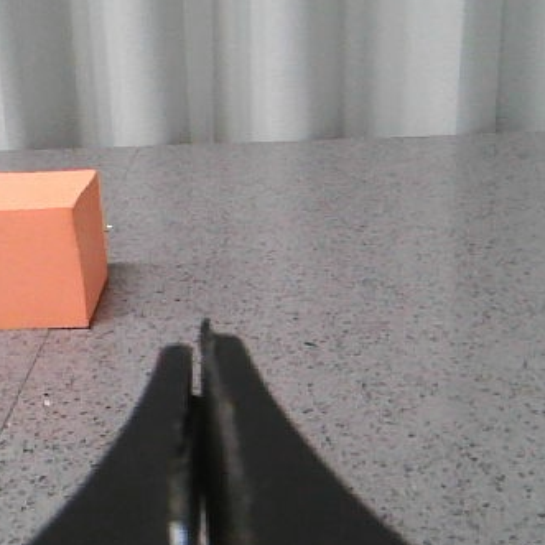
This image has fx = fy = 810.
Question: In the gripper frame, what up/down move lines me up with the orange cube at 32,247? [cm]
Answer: You'd move 9.3 cm down.

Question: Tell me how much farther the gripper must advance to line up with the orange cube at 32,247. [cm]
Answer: I'd say 24.7 cm.

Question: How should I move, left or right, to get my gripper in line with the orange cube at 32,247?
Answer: Left, as far as I can tell.

